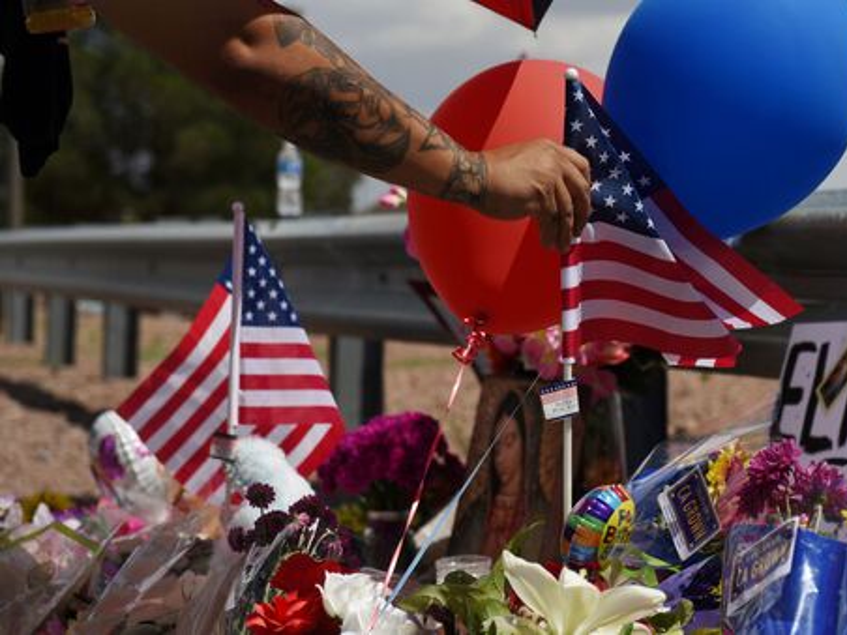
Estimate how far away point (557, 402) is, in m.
2.844
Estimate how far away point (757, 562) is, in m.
2.488
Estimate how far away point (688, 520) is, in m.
2.965
